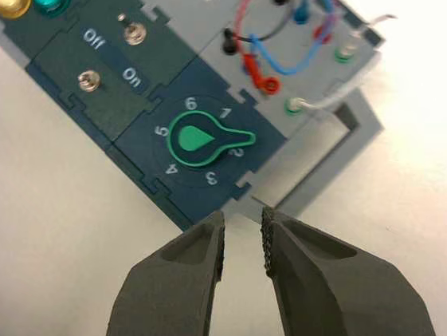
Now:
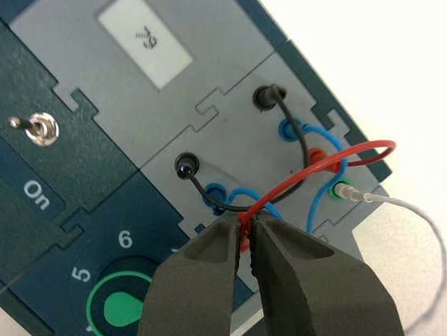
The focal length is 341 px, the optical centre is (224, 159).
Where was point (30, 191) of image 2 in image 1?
[128, 75]
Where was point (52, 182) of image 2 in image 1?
[141, 67]
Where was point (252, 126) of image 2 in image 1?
[272, 17]
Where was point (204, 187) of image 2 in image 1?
[243, 62]
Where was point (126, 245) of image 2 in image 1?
[191, 107]
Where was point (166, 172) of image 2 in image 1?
[216, 55]
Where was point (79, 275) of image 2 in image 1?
[160, 132]
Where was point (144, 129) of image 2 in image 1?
[199, 27]
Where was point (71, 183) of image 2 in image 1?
[153, 68]
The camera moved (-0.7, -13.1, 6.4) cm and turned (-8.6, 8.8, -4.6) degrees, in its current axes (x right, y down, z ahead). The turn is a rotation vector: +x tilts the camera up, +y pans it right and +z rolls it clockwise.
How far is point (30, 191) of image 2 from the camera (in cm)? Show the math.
Match in image 1: (128, 75)
Lens distortion: small
With the camera's turn undone = (128, 75) rotated by (8.6, -8.8, 4.6) degrees = (72, 1)
Parallax in y = 1 - 191 = -190 px
Pixels from centre = 1 - 159 = -158 px
Depth = (focal length * move down - pixels from centre * move ahead) / parallax = (341 * (-13.1) - (-158) * 6.4) / (-190) = (-4467.1 - (-1011.2)) / (-190) = -3455.9 / (-190) = 18.2 cm
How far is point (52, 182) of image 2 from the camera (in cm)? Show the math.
Match in image 1: (141, 67)
Lens distortion: small
With the camera's turn undone = (141, 67) rotated by (8.6, -8.8, 4.6) degrees = (87, -7)
Parallax in y = -7 - 182 = -189 px
Pixels from centre = -7 - 159 = -166 px
Depth = (focal length * move down - pixels from centre * move ahead) / parallax = (341 * (-13.1) - (-166) * 6.4) / (-189) = (-4467.1 - (-1062.4)) / (-189) = -3404.7 / (-189) = 18.0 cm
